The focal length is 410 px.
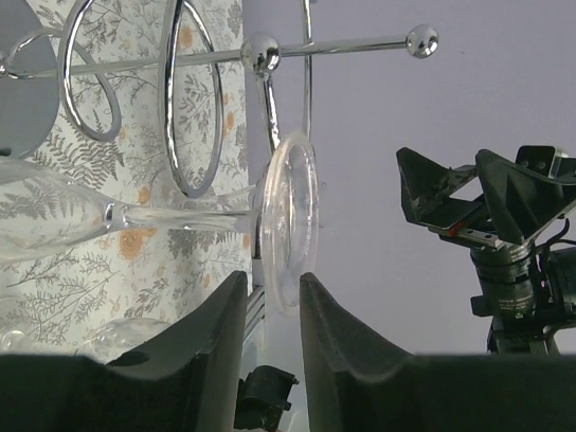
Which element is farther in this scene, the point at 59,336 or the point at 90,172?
the point at 90,172

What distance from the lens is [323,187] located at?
83.7cm

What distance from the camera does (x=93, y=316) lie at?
1.379ft

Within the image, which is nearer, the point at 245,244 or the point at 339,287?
the point at 245,244

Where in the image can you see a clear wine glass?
(183, 219)

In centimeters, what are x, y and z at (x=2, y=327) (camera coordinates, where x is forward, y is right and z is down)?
(32.1, -22.9, 9.0)

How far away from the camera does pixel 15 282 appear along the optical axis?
1.088ft

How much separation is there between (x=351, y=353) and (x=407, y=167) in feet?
1.150

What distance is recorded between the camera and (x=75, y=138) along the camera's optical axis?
386mm

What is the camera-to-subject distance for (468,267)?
31.38 inches

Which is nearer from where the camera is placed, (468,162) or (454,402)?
(454,402)

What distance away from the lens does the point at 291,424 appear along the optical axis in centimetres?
60.0

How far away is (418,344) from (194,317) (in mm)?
865

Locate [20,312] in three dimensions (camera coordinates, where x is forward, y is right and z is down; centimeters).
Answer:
(33.7, -22.5, 8.1)

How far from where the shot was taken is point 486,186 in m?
0.322

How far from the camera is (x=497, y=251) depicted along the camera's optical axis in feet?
1.272

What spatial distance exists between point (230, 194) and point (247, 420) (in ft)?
1.195

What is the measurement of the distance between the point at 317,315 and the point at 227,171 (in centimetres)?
63.8
